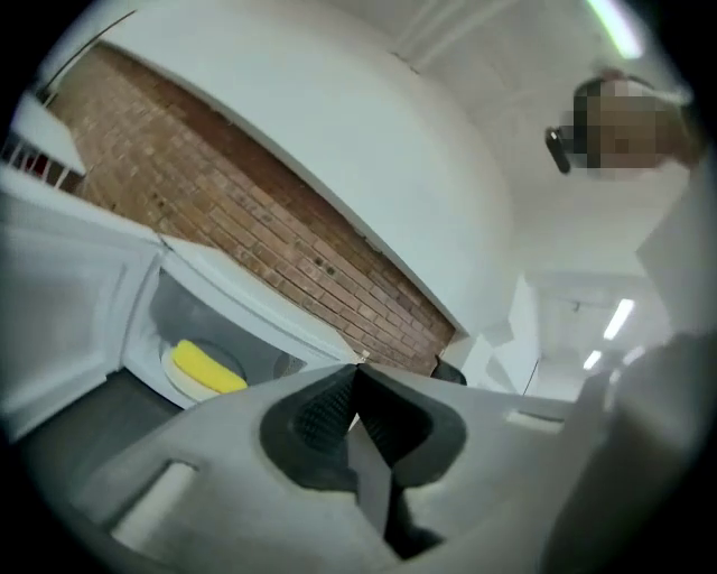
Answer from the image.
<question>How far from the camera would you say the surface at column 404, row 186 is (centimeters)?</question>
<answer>Roughly 73.5 cm.</answer>
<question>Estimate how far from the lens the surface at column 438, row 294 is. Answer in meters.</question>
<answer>The depth is 0.895 m.</answer>
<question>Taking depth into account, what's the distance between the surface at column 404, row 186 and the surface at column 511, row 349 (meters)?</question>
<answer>About 1.809 m.</answer>
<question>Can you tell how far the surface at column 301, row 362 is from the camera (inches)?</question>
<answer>Its depth is about 10.5 in.</answer>
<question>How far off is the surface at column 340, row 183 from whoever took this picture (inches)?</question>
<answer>23.9 in or so.</answer>
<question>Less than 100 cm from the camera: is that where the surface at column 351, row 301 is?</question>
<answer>Yes</answer>
